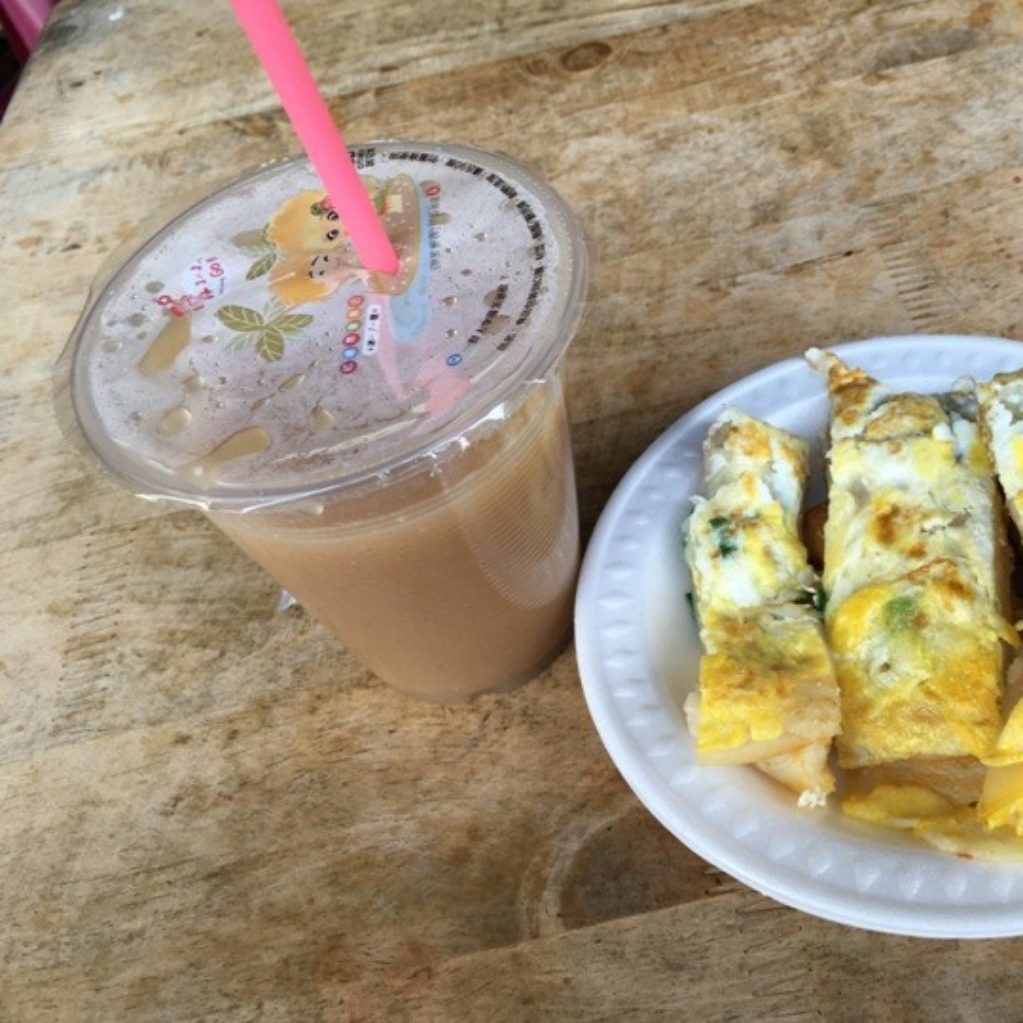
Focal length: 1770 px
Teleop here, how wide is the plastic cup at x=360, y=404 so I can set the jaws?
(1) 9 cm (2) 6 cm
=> 1
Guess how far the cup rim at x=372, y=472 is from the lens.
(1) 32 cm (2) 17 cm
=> 1
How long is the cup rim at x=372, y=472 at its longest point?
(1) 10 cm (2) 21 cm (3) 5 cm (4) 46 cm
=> 1
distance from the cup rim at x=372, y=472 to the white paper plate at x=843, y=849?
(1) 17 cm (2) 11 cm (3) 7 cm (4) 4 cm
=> 2
